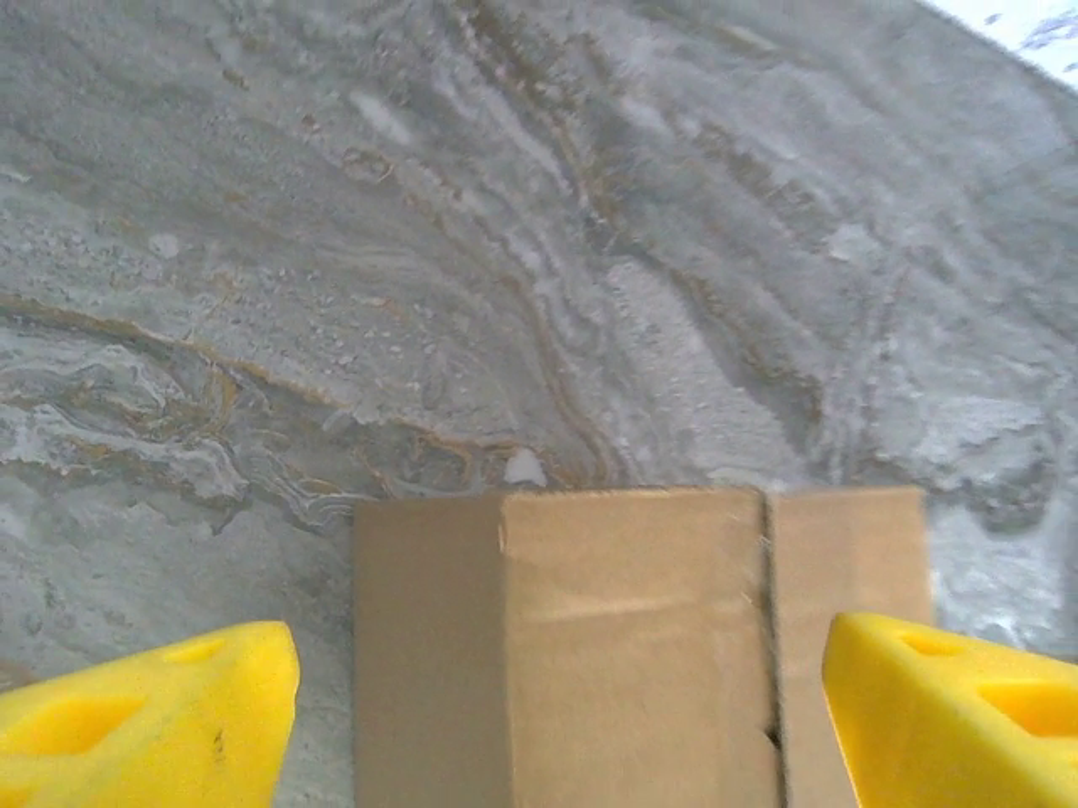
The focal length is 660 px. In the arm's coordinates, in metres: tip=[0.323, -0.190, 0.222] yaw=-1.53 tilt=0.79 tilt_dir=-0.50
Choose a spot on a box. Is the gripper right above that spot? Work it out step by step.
Box: pixel (566, 648)
Going straight down, the gripper lands at: (328, 580)
Gap right in the image: about 0.022 m
Gap up in the image: about -0.006 m
Image right, in the arm's axes = (cos(yaw), sin(yaw)) = (cos(-1.53), sin(-1.53)) = (0.041, -0.999)
Image up, in the arm's axes = (-sin(yaw), cos(yaw)) = (0.999, 0.041)
Move = gap right * image right + gap up * image up = 0.022 * (0.041, -0.999) + (-0.006) * (0.999, 0.041) = (-0.005, -0.022) m
Goal = tip + move = (0.323, -0.190) + (-0.005, -0.022) = (0.318, -0.212) m
Length of the move = sqrt((-0.005)^2 + (-0.022)^2) = 0.023 m
Lined up (within 0.02 m)? 0.023 >= 0.02, so no
